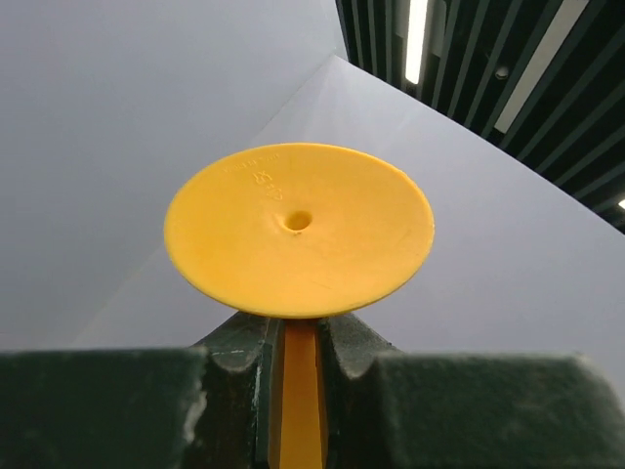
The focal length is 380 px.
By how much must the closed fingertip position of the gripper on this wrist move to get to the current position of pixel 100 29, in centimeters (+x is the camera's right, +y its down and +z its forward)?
(-25.6, -27.9, 32.5)

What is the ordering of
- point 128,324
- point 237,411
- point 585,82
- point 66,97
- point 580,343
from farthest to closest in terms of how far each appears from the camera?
1. point 585,82
2. point 128,324
3. point 580,343
4. point 66,97
5. point 237,411

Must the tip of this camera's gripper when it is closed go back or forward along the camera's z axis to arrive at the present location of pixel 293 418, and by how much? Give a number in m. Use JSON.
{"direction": "back", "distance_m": 0.047}

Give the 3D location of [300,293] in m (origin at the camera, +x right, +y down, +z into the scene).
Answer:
(-0.001, 0.013, 0.089)

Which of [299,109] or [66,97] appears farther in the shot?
[299,109]

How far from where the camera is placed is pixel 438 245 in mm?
670

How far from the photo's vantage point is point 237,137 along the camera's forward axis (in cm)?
79.0

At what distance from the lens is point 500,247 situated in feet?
2.114

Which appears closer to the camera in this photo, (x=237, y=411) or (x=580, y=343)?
(x=237, y=411)

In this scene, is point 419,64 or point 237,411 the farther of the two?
point 419,64

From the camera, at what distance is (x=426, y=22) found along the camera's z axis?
8.335ft

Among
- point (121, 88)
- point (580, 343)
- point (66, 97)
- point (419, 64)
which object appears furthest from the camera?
point (419, 64)

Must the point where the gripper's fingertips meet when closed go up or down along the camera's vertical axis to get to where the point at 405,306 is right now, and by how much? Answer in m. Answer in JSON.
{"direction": "down", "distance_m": 0.101}

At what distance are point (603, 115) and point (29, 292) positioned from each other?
276.1 cm

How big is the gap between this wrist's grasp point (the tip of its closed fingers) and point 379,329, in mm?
552

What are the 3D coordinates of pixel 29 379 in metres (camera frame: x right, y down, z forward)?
(-0.024, 0.012, 0.032)

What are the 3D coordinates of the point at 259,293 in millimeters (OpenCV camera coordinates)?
(-11, 13, 89)

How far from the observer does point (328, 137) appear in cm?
77.9

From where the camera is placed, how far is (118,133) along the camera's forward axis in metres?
0.583

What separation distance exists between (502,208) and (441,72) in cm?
261.9

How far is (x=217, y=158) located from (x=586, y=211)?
2.225 ft

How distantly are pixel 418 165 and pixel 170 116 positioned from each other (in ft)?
1.472

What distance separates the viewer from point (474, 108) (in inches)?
115.91

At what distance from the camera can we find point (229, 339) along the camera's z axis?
3.37 inches

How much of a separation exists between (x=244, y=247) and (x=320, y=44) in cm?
80.9

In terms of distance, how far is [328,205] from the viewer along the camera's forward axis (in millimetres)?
110

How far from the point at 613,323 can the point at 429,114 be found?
466 millimetres
